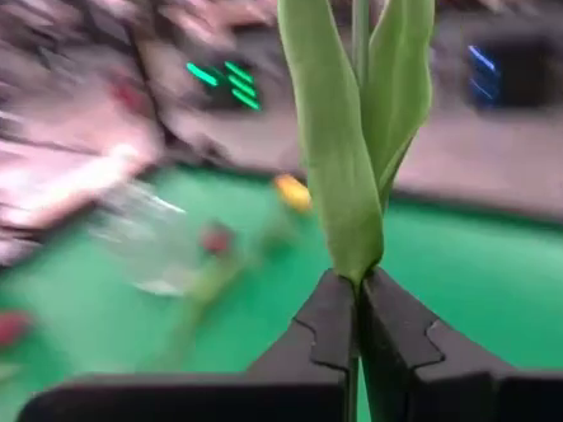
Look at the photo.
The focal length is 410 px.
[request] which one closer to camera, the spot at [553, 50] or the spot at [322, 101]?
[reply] the spot at [322, 101]
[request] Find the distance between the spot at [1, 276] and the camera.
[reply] I'd say 618 mm.
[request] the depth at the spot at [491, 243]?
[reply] That's 447 mm.
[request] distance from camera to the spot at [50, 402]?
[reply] 37 mm or so.
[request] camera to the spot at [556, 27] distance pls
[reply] Somewhere near 2272 mm.
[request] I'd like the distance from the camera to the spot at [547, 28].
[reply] About 2294 mm from the camera.
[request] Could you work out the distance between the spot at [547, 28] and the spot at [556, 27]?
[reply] About 46 mm apart.
